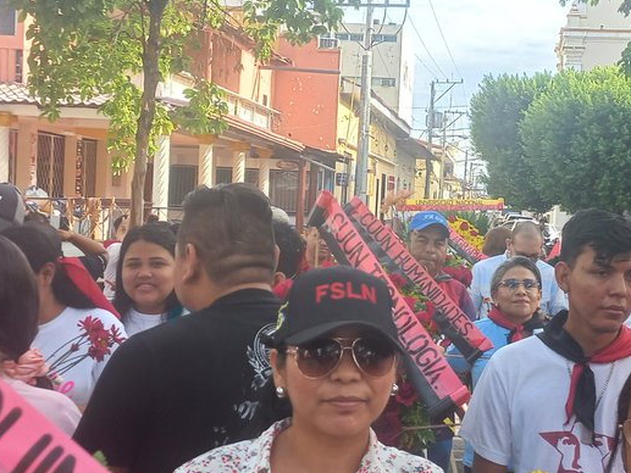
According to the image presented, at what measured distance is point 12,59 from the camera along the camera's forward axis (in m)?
24.0

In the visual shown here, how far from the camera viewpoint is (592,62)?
202 ft

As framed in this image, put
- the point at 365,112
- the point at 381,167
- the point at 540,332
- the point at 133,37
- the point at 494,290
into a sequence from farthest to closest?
1. the point at 381,167
2. the point at 365,112
3. the point at 133,37
4. the point at 494,290
5. the point at 540,332

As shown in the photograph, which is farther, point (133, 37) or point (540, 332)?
point (133, 37)

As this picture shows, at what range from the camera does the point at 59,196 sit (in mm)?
25451

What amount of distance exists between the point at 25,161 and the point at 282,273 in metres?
19.5

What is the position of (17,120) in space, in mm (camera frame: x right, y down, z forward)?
(-6391, -2525, 23205)

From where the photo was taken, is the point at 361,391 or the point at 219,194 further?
the point at 219,194

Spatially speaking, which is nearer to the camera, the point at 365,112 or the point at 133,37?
the point at 133,37

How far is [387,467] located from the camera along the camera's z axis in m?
2.24

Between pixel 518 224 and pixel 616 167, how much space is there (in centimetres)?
2625

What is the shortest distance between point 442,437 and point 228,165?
1190 inches

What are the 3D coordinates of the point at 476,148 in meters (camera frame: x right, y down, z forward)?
(8.58, -4.71, 54.38)

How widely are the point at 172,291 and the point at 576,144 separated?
103 ft

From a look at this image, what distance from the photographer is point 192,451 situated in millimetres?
2846

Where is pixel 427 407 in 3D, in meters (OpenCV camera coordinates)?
(0.48, 0.73, 4.37)

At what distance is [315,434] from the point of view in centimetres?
227

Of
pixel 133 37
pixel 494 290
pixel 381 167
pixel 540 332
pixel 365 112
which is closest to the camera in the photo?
pixel 540 332

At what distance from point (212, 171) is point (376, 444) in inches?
1197

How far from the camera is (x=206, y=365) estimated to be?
2.90 metres

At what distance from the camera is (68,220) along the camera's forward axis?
62.2ft

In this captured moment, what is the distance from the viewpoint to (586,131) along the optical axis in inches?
1356

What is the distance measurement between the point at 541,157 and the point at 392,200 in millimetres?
10636
